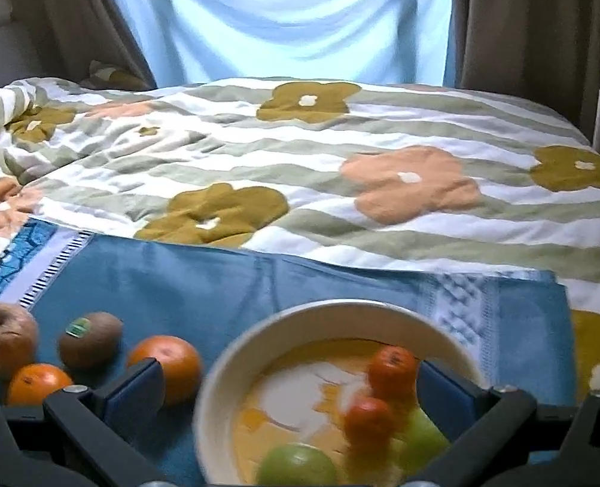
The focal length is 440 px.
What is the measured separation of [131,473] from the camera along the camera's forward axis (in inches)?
2.39

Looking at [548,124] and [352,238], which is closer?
[352,238]

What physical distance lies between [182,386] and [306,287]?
163 mm

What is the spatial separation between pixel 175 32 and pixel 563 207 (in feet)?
5.17

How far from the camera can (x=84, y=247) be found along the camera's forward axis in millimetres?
516

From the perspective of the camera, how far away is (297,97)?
1.28 m

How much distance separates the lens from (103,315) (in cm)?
37.8

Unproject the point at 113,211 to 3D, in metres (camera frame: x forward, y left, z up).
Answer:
(0.962, 0.428, 0.077)

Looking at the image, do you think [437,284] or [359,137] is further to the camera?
[359,137]

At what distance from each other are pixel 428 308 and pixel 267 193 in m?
0.56

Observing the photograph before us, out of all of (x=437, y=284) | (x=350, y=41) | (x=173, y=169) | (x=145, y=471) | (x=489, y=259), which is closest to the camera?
(x=145, y=471)

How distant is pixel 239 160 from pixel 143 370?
96.5 cm

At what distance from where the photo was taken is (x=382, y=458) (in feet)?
0.93

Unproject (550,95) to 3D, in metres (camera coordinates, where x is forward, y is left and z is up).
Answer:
(1.284, -0.852, 0.508)

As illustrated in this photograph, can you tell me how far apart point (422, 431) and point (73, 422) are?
0.752 feet

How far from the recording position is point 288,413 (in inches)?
12.58

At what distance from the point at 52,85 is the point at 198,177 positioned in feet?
3.23

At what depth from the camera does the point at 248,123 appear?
3.980 ft

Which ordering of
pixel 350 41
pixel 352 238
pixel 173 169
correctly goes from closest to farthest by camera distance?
pixel 352 238 < pixel 173 169 < pixel 350 41

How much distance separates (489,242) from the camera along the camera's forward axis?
2.452 ft

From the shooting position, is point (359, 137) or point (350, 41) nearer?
point (359, 137)

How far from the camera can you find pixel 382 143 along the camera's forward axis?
40.75 inches

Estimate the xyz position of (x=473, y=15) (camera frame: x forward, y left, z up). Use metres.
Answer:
(1.214, -0.556, 0.729)
